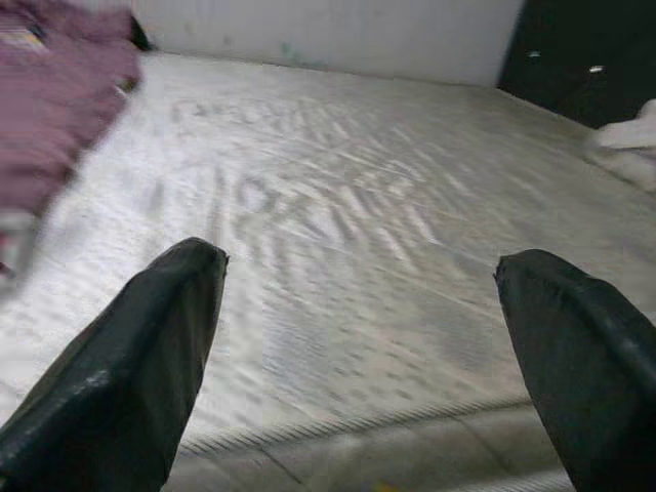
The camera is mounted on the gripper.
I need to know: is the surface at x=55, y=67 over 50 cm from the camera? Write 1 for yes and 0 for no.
1
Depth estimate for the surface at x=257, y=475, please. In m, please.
about 0.266 m
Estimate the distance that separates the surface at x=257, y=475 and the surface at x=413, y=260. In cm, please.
about 28.4 cm
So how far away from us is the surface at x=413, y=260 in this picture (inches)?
about 18.7 in
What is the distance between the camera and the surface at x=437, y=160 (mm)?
about 785 mm
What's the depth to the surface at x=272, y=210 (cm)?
about 53.5 cm
